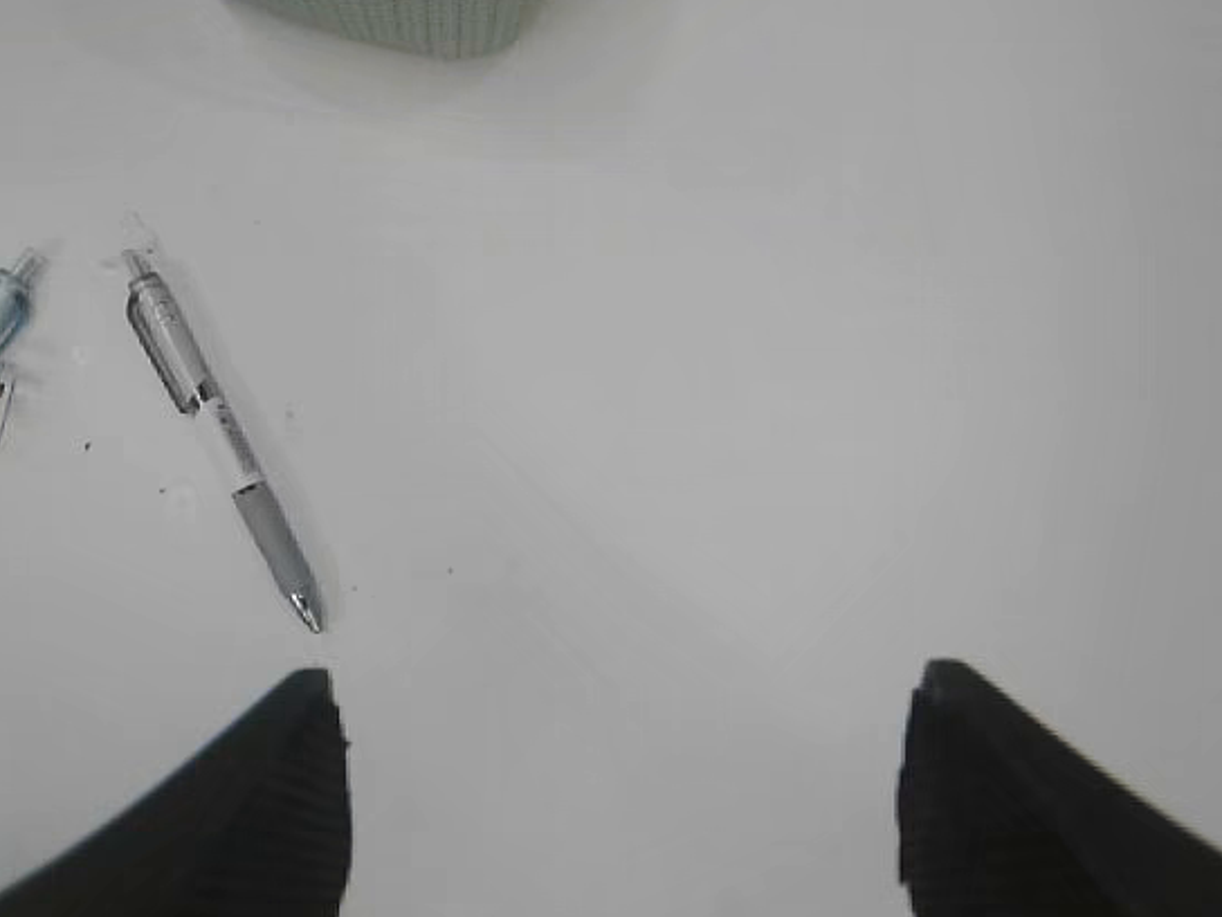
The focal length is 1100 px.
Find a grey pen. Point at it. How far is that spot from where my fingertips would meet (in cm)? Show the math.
Where the fingertips would meet: pixel (620, 697), depth: about 12.1 cm
Grey pen: pixel (156, 315), depth: about 38.7 cm
Forward = object depth - fingertip depth = 38.7 - 12.1 = 26.6 cm
Right of the fingertips: about -16.4 cm
Down from the fingertips: about -7.8 cm
Total distance = sqrt(forward^2 + right^2 + down^2) = sqrt(26.6^2 + (-16.4)^2 + (-7.8)^2) = 32.2 cm
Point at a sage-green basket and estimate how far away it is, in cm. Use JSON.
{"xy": [430, 12], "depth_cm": 37.3}
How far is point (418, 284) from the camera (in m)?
0.410
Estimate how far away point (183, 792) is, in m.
0.091
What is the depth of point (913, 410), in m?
0.428
